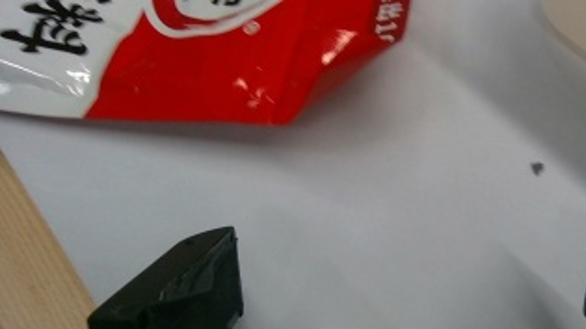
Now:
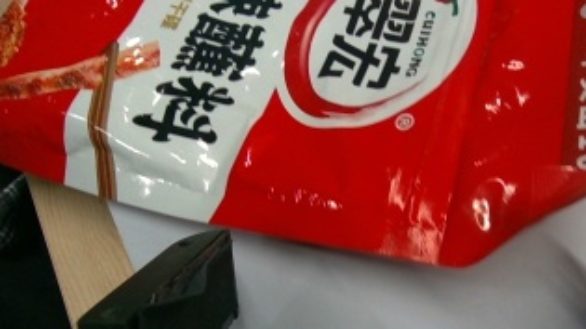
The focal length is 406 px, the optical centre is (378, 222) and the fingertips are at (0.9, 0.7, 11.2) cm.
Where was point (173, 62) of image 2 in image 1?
out of view
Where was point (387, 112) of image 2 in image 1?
[239, 21]
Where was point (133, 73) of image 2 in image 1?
out of view
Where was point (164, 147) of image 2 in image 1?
[34, 59]
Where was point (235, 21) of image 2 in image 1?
out of view
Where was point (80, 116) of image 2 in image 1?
out of view
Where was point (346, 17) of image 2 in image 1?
out of view
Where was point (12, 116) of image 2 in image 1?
out of view
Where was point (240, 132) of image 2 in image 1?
[110, 46]
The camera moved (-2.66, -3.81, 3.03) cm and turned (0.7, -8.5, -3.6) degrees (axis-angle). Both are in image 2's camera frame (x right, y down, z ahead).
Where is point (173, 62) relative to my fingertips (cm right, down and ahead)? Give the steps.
Match in image 1: out of view, so can't triangulate
Estimated depth ≈ 13.4 cm
Right of the camera = (x - centre x) × depth / focal length = (173 - 378) × 13.4 / 406 = -6.8 cm
Down from the camera = (y - centre y) × depth / focal length = (62 - 222) × 13.4 / 406 = -5.3 cm
From the fingertips = (right, down, depth) - fingertips = (-6.8, -5.3, 13.4) - (0.9, 0.7, 11.2) = (-7.7, -6.0, 2.2) cm
Would the fingertips close on that exact spot? no
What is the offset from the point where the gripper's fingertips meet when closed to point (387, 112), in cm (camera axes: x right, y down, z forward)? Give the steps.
Match in image 1: (239, 21)
Lens distortion: small
With the camera's turn undone = (239, 21) rotated by (-0.7, 8.5, 3.6) degrees = (316, 28)
Shift in y = 28 - 112 = -84 px
Pixels from centre = 28 - 222 = -194 px
Depth = (focal length × move down - pixels from centre × move ahead) / shift = (406 × (-3.81) - (-194) × 3.03) / (-84) = (-1546.86 - (-587.82)) / (-84) = -959.04 / (-84) = 11.4 cm
Right of the camera = (x - centre x) × depth / focal length = (387 - 378) × 11.4 / 406 = 0.3 cm
Down from the camera = (y - centre y) × depth / focal length = (112 - 222) × 11.4 / 406 = -3.1 cm
From the fingertips = (right, down, depth) - fingertips = (0.3, -3.1, 11.4) - (0.9, 0.7, 11.2) = (-0.6, -3.8, 0.2) cm
Would the fingertips close on that exact spot? no
